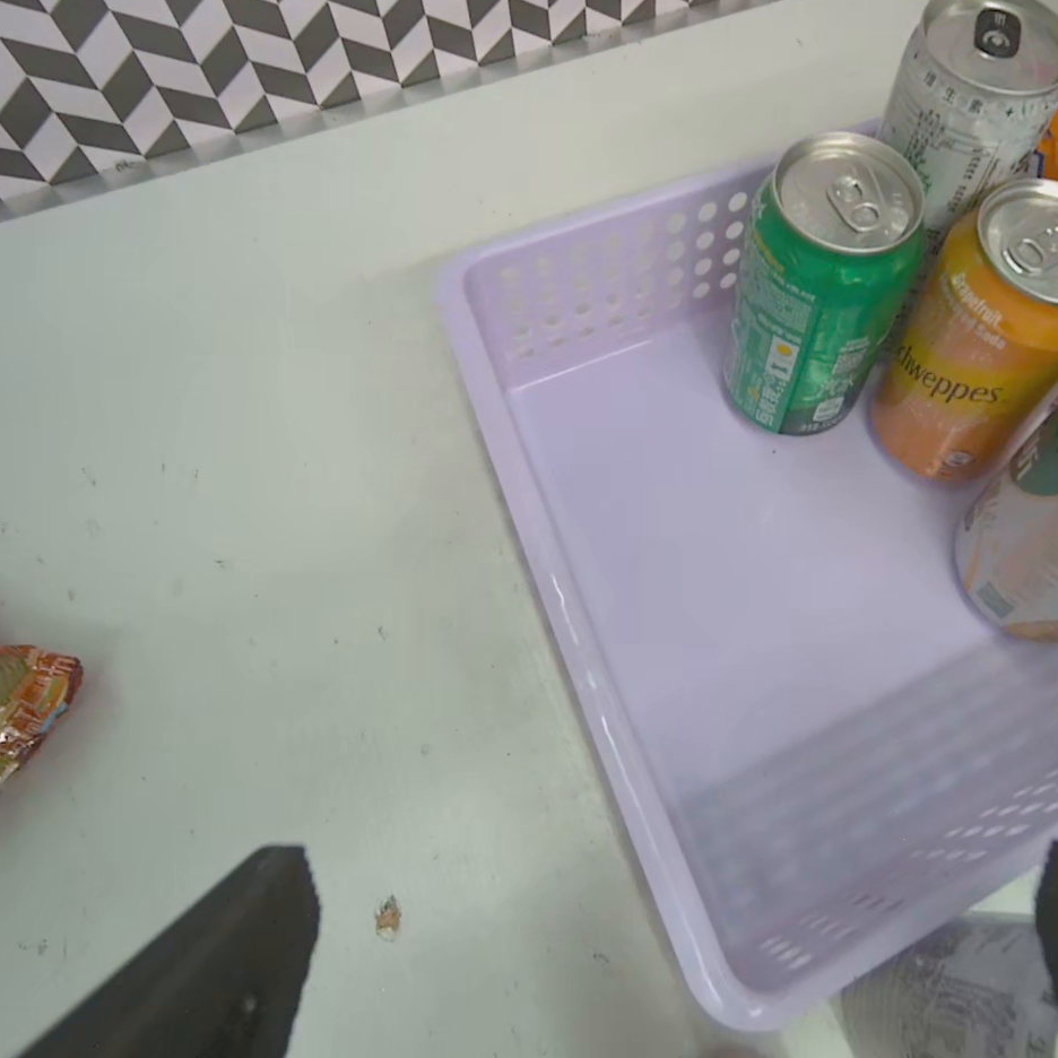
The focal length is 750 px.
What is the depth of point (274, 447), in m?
0.351
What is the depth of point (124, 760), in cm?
28.7
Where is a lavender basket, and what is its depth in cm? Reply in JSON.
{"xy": [849, 756], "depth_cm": 29.7}
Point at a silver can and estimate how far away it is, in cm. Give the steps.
Location: (977, 92)
Edges: (896, 75), (1040, 140)
Size in the image = √((1040 - 896)² + (140 - 75)²) = 158 px
Actual size ≈ 5.4 cm
Depth = focal length × actual size / size in the image = 750 × 5.4 / 158 = 25.6 cm
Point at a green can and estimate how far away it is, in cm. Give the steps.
Location: (834, 228)
Edges: (793, 434), (859, 134)
Size in the image = √((859 - 793)² + (434 - 134)²) = 307 px
Actual size ≈ 12.1 cm
Depth = focal length × actual size / size in the image = 750 × 12.1 / 307 = 29.6 cm
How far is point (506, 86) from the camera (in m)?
0.468
